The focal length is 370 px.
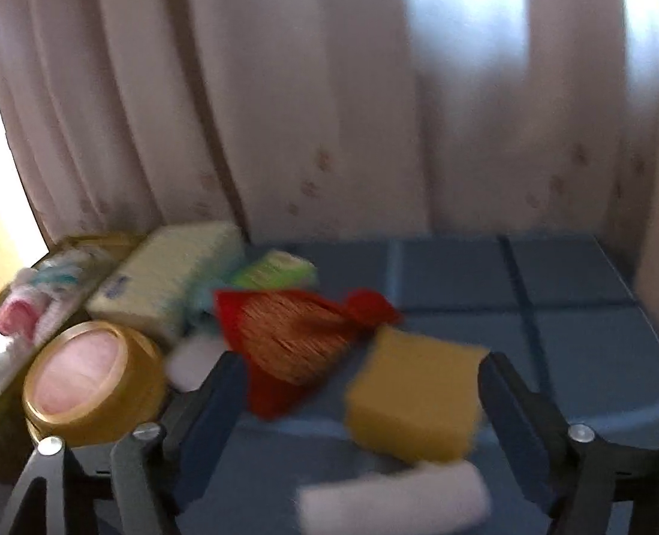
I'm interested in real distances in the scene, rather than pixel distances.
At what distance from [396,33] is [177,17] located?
20.1 centimetres

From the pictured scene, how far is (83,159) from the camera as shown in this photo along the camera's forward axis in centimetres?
35.2

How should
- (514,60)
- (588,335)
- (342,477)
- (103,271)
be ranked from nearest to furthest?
(342,477)
(588,335)
(514,60)
(103,271)

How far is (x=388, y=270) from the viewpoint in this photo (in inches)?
12.62

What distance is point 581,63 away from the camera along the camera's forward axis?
0.209 metres

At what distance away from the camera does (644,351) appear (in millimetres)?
183

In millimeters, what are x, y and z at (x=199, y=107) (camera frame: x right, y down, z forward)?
(-129, -154, 319)

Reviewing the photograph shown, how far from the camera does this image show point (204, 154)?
0.346 meters

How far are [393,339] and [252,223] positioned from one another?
9.73 inches

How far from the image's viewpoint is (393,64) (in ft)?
0.836

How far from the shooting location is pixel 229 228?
32.4 cm

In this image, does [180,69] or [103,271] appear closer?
[180,69]

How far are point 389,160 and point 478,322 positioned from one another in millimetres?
159

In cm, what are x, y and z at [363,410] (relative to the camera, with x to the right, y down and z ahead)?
(1.5, 6.9, 16.8)

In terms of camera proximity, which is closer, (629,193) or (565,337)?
(565,337)

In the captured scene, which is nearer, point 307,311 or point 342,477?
point 342,477

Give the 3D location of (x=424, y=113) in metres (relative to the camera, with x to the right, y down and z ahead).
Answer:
(0.079, -0.130, 0.284)

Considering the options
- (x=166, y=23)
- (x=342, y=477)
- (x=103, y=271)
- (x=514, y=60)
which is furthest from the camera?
(x=103, y=271)

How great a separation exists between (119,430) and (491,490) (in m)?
0.200

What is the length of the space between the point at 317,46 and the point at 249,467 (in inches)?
11.83

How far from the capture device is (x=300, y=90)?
287 millimetres

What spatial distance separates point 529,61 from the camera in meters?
0.231

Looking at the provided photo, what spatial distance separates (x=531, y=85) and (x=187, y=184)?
0.347m
